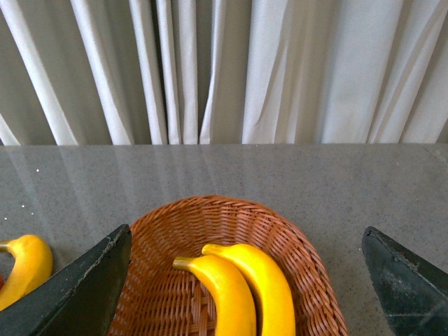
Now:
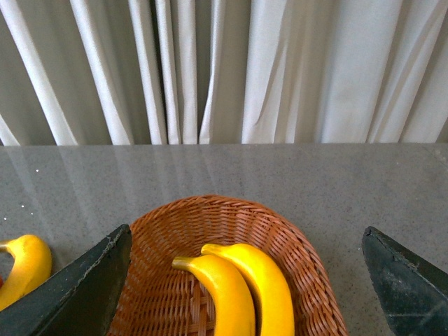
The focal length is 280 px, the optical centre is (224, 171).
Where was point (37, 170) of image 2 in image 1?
[37, 170]
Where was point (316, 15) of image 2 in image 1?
[317, 16]
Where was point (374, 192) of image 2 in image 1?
[374, 193]
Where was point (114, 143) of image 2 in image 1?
[114, 143]
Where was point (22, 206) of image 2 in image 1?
[23, 206]
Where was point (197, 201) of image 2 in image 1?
[198, 201]
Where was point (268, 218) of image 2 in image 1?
[269, 219]
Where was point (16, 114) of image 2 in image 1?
[16, 114]
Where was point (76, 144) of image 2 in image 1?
[76, 144]
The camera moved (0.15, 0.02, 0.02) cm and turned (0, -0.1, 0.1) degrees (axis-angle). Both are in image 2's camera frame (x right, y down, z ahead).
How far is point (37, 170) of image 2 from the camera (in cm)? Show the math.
In image 1: (37, 170)
Lens distortion: small
With the camera's turn undone = (37, 170) rotated by (0, 0.1, -0.1) degrees = (38, 170)
Disparity in x = 38 - 37 = 1 px, too small to triangulate
Depth ≈ 55.1 cm
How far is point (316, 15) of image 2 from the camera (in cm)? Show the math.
In image 1: (317, 16)
Lens distortion: small
With the camera's turn undone = (317, 16) rotated by (0, 0.1, -0.1) degrees = (317, 16)
Disparity in x = 317 - 316 = 1 px, too small to triangulate
Depth ≈ 48.7 cm
